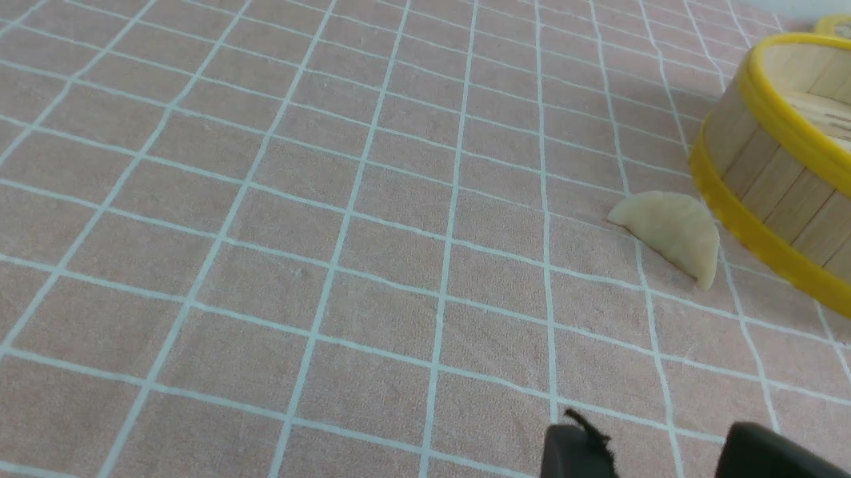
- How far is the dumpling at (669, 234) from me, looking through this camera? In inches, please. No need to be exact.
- Close to 15 inches.
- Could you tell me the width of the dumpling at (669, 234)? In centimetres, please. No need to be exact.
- 6 centimetres, roughly.
